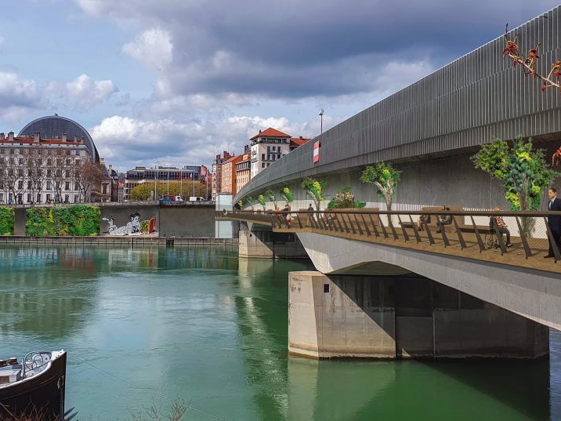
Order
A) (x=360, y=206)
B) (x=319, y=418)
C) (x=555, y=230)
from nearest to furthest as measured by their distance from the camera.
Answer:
(x=555, y=230) < (x=319, y=418) < (x=360, y=206)

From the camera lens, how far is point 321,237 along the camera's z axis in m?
29.5

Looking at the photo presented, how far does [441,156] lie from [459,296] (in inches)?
238

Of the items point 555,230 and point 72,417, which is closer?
point 555,230

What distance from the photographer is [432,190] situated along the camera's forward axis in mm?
26180

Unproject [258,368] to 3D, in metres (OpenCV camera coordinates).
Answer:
(-0.91, 6.74, 25.69)

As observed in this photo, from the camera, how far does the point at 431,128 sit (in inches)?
971

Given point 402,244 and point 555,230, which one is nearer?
point 555,230

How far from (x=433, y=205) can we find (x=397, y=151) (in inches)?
150

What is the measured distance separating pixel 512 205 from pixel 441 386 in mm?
9269

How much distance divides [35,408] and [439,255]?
12.6m

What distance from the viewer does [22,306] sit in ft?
137

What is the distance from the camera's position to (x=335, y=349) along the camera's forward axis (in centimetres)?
2553

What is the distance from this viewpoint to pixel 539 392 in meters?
21.9

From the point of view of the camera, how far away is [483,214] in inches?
461

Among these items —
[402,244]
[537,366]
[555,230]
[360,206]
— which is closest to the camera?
[555,230]

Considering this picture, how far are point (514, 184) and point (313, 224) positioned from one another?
51.4 feet

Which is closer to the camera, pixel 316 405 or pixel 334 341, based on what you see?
pixel 316 405

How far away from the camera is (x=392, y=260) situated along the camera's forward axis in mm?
18729

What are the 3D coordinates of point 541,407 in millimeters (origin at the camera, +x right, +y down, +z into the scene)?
(9006, 6777, 20643)

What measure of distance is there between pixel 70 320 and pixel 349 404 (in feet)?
70.7

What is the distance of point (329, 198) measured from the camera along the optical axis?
44.3 m

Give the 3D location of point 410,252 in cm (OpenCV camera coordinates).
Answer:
(370, 120, 1702)
